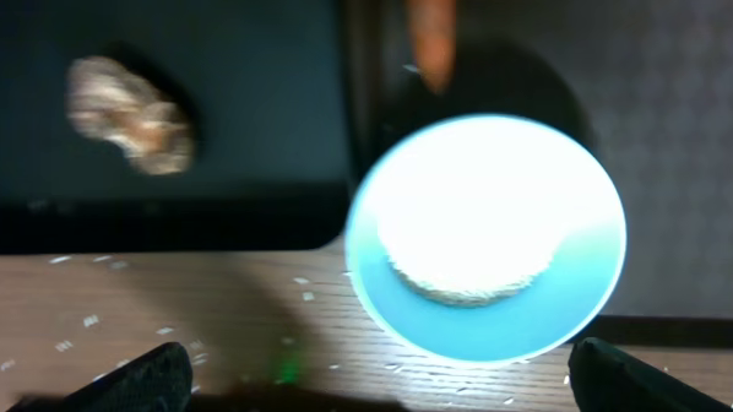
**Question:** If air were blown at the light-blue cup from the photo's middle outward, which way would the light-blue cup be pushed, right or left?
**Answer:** right

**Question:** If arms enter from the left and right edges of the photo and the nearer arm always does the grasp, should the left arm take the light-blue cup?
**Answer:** no

